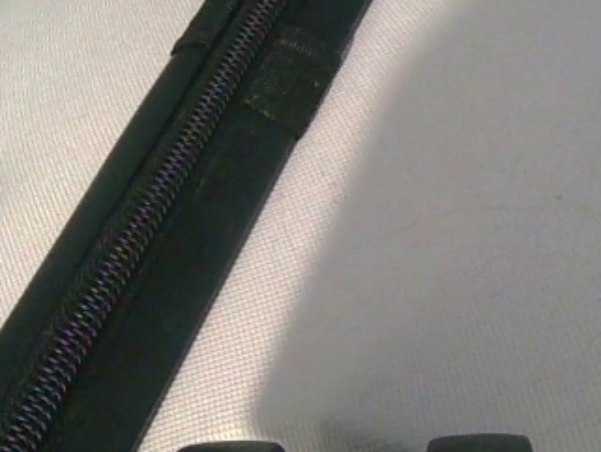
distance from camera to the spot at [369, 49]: 0.173 m
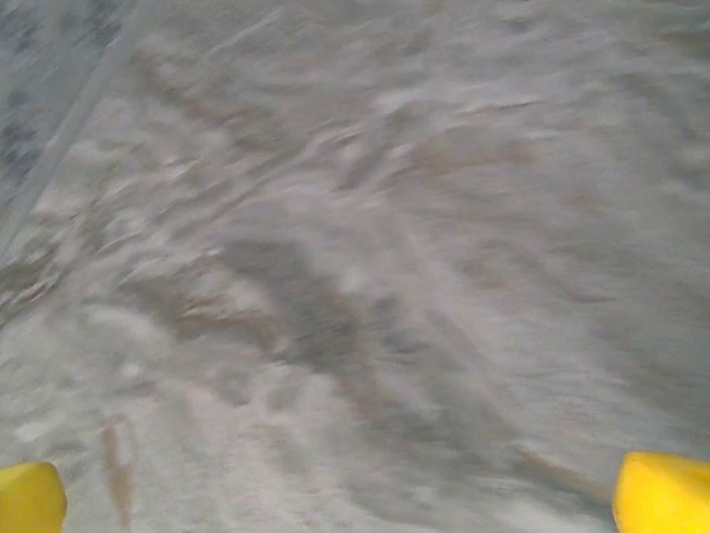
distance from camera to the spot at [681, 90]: 0.299 m
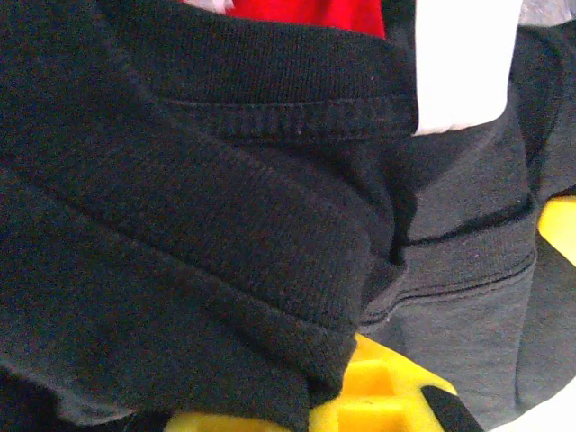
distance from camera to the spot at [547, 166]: 0.131 m
